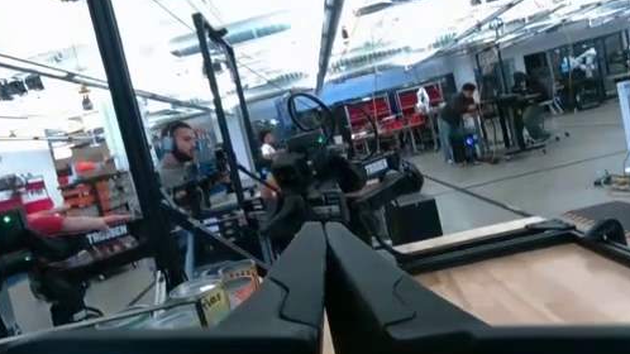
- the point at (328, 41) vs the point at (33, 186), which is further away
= point at (328, 41)
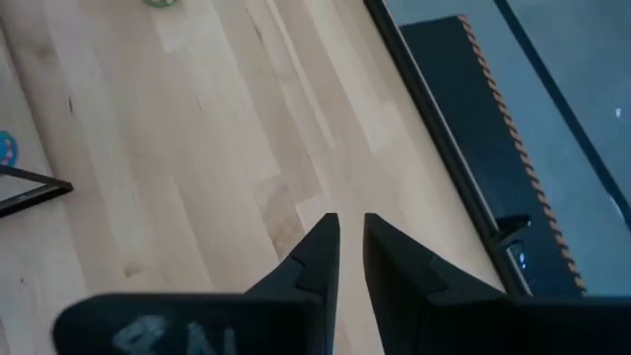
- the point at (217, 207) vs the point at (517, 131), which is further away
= point at (517, 131)
